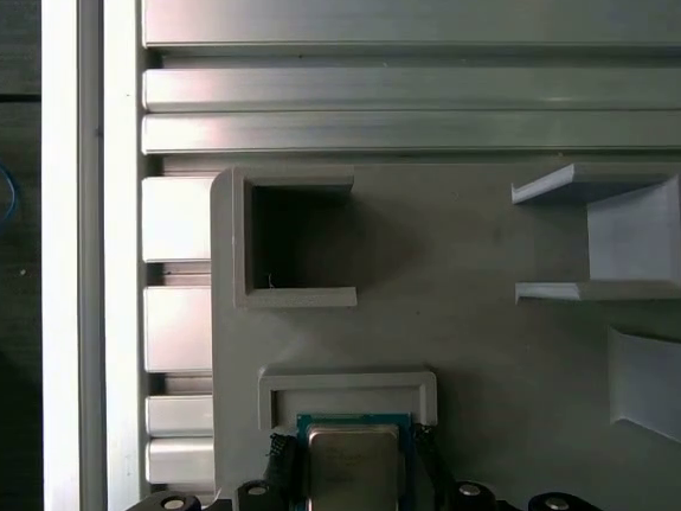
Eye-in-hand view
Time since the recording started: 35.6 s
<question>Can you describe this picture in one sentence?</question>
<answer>A robot gripper with dark fingers holds a computer chip with a metal lid over a grey plate that has raised walls on it, on top of a ribbed metal surface.</answer>
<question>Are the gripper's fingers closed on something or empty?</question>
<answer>They are closed on a chip with a metal lid.</answer>
<question>Is it more than 10 cm from the camera to point x=448, y=423? True or false?</question>
<answer>True.</answer>
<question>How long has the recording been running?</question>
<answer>35.6 seconds</answer>
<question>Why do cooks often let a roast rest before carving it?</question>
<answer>Resting helps the meat hold on to its juices when it is cut.</answer>
<question>camera to point x=590, y=75 distance pls
(Unit: centimetres)</question>
<answer>18.1 cm.</answer>
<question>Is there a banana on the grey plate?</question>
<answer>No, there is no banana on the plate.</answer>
